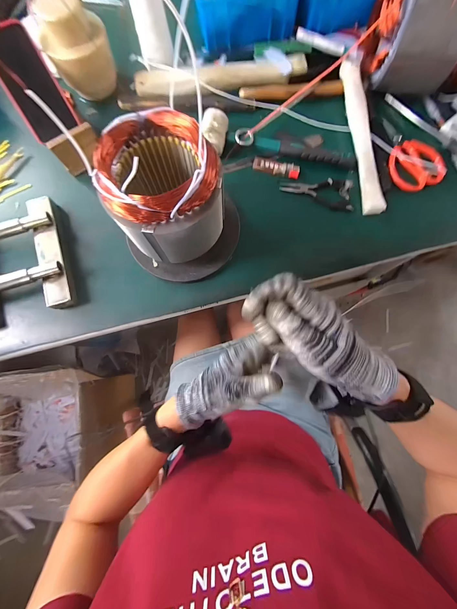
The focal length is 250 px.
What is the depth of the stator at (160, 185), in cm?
36.2
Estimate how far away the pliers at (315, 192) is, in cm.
46.2
